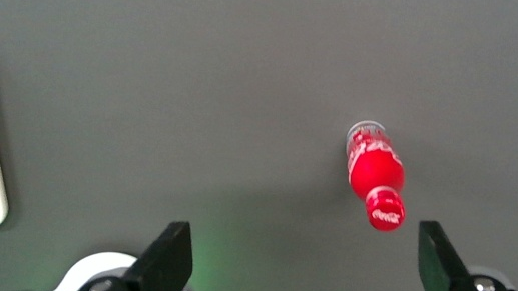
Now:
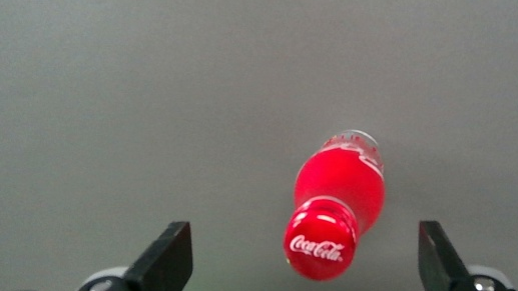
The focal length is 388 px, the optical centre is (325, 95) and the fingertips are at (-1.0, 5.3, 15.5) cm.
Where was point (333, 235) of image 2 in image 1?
[394, 210]
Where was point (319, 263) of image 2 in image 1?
[386, 223]
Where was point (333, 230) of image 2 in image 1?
[394, 207]
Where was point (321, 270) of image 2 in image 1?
[387, 227]
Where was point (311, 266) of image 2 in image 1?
[382, 225]
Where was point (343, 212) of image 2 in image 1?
[396, 196]
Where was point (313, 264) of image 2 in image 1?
[383, 224]
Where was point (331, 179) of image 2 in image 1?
[383, 175]
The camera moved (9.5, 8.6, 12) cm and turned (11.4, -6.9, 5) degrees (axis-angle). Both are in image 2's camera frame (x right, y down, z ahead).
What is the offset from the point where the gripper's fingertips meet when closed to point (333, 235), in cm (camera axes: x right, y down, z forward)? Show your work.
Same point in image 1: (394, 210)
Lens distortion: small
Corrected for the turn = (394, 210) rotated by (-11.4, 6.9, -5) degrees = (466, 296)
Shift in x = 466 - 333 = 133 px
Pixels from centre = 466 - 325 = 141 px
Depth = (focal length * move right - pixels from centre * move ahead) / shift = (388 * 9.5 - 141 * 12) / 133 = (3686 - 1692) / 133 = 1994 / 133 = 15.0 cm
Right of the camera = (x - centre x) * depth / focal length = (333 - 325) * 15.0 / 388 = 0.3 cm
Down from the camera = (y - centre y) * depth / focal length = (235 - 95) * 15.0 / 388 = 5.4 cm
From the fingertips = (right, down, depth) - fingertips = (0.3, 5.4, 15.0) - (-1.0, 5.3, 15.5) = (1.3, 0.1, -0.5) cm
Between the fingers? yes
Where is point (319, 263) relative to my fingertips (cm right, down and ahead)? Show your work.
Same point in image 1: (386, 223)
Lens distortion: small
Corrected for the turn = (386, 223) rotated by (-11.4, 6.9, -5) degrees = (459, 313)
Shift in x = 459 - 319 = 140 px
Pixels from centre = 459 - 325 = 134 px
Depth = (focal length * move right - pixels from centre * move ahead) / shift = (388 * 9.5 - 134 * 12) / 140 = (3686 - 1608) / 140 = 2078 / 140 = 14.8 cm
Right of the camera = (x - centre x) * depth / focal length = (319 - 325) * 14.8 / 388 = -0.2 cm
Down from the camera = (y - centre y) * depth / focal length = (263 - 95) * 14.8 / 388 = 6.4 cm
From the fingertips = (right, down, depth) - fingertips = (-0.2, 6.4, 14.8) - (-1.0, 5.3, 15.5) = (0.8, 1.1, -0.7) cm
Between the fingers? maybe
